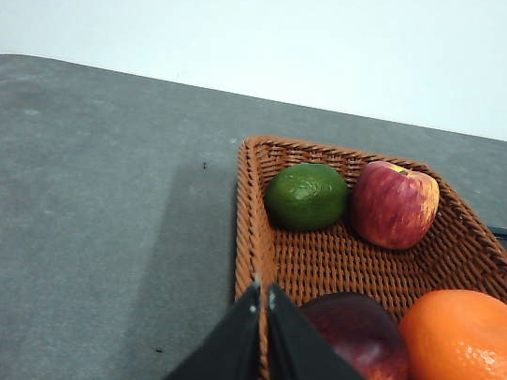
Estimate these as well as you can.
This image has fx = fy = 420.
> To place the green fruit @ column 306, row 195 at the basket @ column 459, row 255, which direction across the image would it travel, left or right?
Right.
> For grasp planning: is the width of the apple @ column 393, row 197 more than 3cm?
Yes.
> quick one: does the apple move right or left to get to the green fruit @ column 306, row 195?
Left.
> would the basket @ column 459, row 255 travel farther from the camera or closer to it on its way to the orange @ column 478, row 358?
Closer.
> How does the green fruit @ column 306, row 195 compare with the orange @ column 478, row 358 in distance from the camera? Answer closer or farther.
Farther.
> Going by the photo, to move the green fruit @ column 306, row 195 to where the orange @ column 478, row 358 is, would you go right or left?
Right.
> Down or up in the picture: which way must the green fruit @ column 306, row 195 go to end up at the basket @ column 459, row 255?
Down.
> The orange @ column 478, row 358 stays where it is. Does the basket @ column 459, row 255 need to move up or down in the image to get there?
Down.
